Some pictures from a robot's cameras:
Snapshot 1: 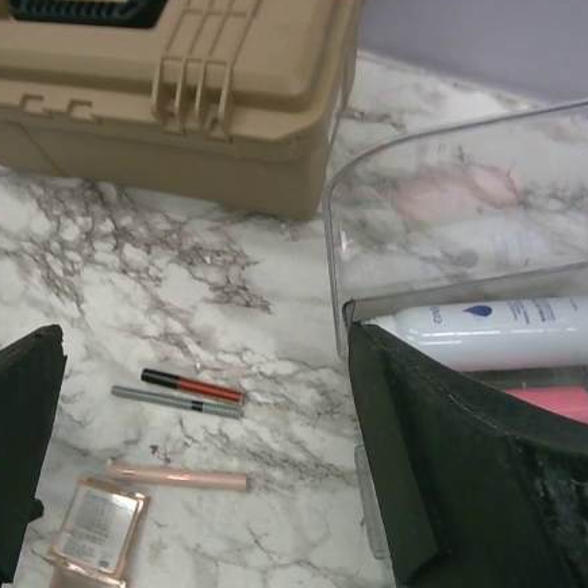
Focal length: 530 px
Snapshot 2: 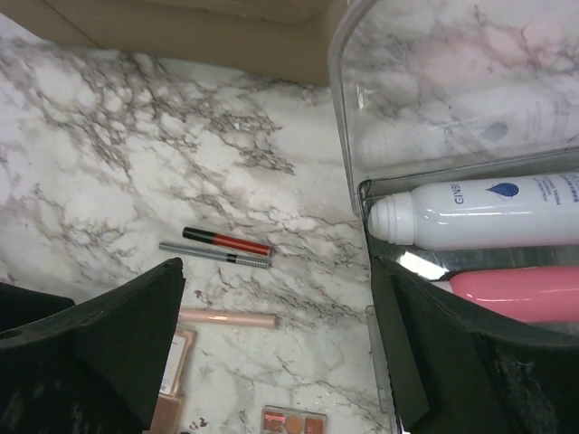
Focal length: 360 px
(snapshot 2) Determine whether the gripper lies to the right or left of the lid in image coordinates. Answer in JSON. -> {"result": "left"}
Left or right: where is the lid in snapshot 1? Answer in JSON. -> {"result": "left"}
